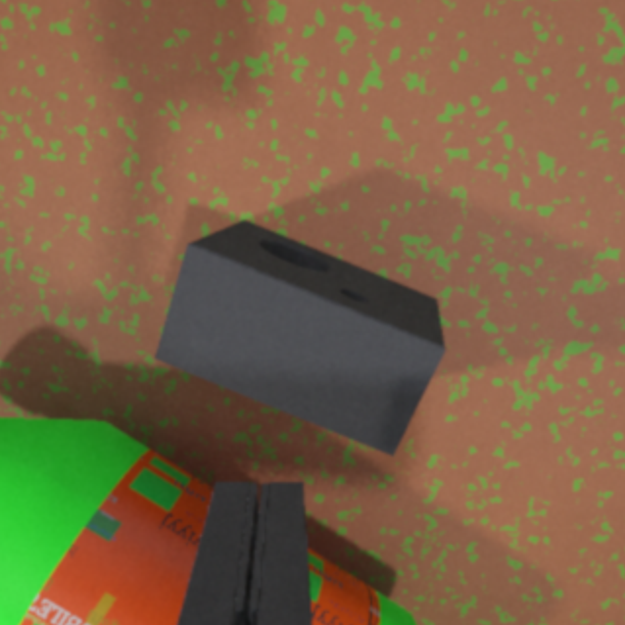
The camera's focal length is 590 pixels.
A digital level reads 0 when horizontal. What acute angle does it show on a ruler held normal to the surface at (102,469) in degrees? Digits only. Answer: 12
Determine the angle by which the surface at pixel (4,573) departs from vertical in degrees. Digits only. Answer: 76
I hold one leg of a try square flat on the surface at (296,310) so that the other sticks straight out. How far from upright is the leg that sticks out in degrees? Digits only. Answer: 0
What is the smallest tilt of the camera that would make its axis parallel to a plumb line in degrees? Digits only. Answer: 18
